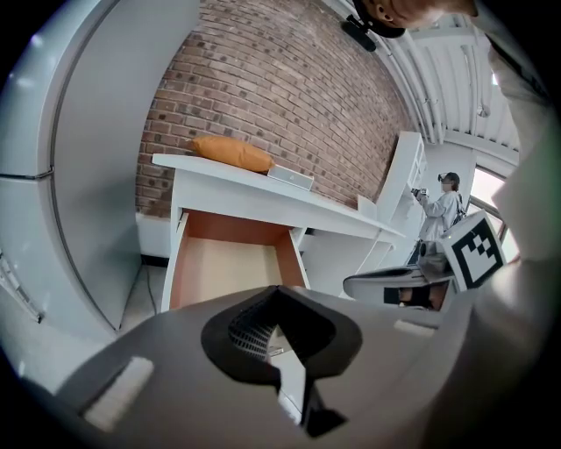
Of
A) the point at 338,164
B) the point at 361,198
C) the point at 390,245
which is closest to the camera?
the point at 390,245

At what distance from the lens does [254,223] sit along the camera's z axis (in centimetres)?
35.1

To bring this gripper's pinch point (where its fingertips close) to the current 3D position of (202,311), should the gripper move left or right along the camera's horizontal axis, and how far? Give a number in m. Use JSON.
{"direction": "left", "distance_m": 0.053}

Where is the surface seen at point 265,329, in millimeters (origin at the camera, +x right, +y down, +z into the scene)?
(-11, 83, 87)

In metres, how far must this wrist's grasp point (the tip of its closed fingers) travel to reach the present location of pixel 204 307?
0.068

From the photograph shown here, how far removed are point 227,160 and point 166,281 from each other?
540 millimetres

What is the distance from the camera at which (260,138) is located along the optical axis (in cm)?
70.3

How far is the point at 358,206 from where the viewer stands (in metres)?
1.156

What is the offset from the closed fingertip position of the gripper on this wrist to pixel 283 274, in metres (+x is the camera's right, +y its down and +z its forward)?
(0.006, 0.104, 0.279)

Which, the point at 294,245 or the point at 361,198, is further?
the point at 361,198

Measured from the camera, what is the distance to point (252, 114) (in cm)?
61.9

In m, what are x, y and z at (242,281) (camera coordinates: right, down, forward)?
(-0.097, 0.156, 0.330)

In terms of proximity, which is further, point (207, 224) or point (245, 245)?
point (245, 245)

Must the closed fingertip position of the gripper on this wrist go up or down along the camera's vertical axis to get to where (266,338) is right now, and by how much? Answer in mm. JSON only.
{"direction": "down", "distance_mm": 38}

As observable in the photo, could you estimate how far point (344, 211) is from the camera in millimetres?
325

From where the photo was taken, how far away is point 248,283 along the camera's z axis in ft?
1.100

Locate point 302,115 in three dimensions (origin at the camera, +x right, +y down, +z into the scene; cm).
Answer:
(15.6, -71.0, 72.5)

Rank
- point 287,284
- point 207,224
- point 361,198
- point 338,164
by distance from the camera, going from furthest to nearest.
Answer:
point 361,198, point 338,164, point 287,284, point 207,224

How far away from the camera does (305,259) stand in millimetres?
1101

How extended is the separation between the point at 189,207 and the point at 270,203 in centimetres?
16.2

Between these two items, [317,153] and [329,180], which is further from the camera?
[329,180]

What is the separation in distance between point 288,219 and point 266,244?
0.514 feet

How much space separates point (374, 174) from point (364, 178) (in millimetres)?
226

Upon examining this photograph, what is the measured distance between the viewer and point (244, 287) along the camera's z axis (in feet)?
1.060

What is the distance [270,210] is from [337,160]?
3.307 feet

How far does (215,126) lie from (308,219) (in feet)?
2.272

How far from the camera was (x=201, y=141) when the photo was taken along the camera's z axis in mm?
452
